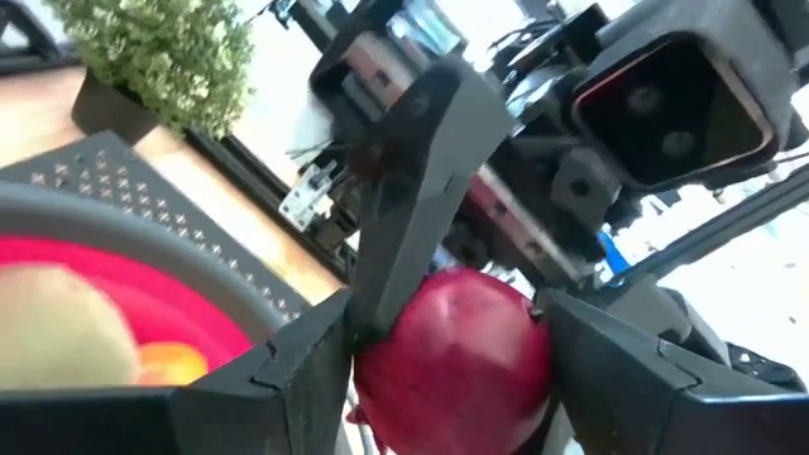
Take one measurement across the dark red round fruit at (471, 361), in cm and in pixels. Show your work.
Actual size ≈ 4.4 cm
Endpoints: (355, 361), (550, 361)
Apparent size = 550 − 355 = 195 px
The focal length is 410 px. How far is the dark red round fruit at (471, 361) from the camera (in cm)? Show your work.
Depth = focal length × actual size ÷ apparent size = 410 × 4.4 ÷ 195 = 9.3 cm
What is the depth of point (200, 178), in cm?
54.1
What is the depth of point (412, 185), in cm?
10.9
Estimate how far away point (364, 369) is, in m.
0.093
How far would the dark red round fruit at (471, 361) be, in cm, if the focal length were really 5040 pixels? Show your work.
Depth = focal length × actual size ÷ apparent size = 5040 × 4.4 ÷ 195 = 113.7 cm
